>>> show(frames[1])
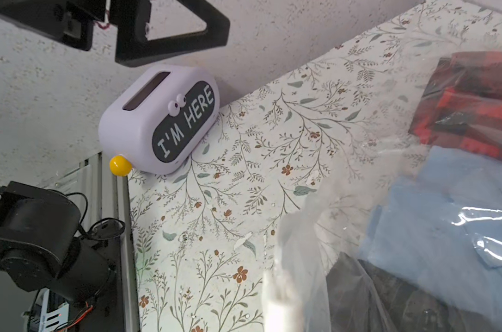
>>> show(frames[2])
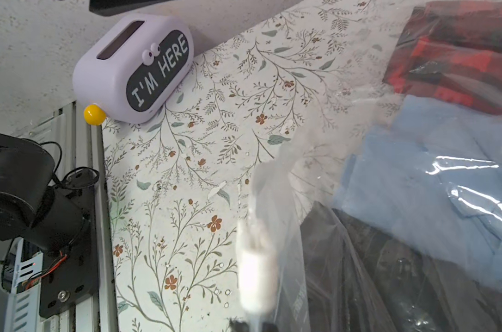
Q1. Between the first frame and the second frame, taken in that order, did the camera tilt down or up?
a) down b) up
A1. a)

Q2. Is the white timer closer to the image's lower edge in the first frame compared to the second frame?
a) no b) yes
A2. b)

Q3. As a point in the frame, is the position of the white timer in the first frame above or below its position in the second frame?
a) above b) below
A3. b)

